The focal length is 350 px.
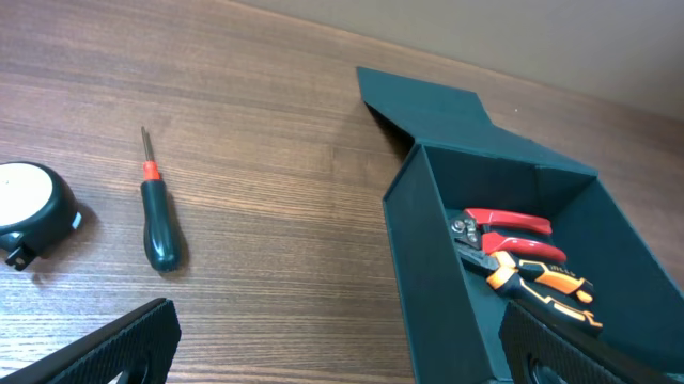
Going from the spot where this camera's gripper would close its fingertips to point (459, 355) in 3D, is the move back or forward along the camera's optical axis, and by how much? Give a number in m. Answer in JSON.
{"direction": "forward", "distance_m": 0.106}

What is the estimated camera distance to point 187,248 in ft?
0.835

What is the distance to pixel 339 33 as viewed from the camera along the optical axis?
0.540 meters

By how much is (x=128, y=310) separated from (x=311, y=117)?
0.256m

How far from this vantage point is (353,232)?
0.307m

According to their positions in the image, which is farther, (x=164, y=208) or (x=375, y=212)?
(x=375, y=212)

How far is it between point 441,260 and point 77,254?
24.4cm

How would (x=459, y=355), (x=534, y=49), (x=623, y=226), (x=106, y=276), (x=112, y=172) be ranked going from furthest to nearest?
(x=534, y=49)
(x=623, y=226)
(x=112, y=172)
(x=106, y=276)
(x=459, y=355)

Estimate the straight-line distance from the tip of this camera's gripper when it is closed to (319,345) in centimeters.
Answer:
15.9

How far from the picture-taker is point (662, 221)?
1.525 ft

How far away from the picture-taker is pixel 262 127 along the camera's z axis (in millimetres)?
358

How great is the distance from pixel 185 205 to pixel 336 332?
0.153 m

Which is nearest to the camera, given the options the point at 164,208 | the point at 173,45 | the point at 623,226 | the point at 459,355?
the point at 459,355

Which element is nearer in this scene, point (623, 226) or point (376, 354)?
point (376, 354)

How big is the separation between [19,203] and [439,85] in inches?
19.52

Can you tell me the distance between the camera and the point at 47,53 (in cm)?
33.8

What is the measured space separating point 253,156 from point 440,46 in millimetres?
418

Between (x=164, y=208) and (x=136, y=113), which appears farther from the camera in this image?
(x=136, y=113)

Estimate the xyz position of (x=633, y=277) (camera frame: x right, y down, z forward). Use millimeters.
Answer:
(242, 71, 285)

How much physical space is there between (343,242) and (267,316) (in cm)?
8.9

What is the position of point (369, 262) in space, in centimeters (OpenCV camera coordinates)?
(2.3, 5.9, 29.1)

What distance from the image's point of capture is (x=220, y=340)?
221mm

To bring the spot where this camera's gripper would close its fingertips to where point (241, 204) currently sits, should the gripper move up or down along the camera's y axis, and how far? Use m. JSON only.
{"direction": "up", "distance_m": 0.024}

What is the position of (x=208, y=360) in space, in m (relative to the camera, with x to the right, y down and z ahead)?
(-0.082, 0.103, 0.213)

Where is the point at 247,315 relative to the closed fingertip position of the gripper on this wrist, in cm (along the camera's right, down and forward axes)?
(-6.4, 5.0, 14.1)

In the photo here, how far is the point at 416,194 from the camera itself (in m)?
0.279

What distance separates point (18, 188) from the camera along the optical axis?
20.9 cm
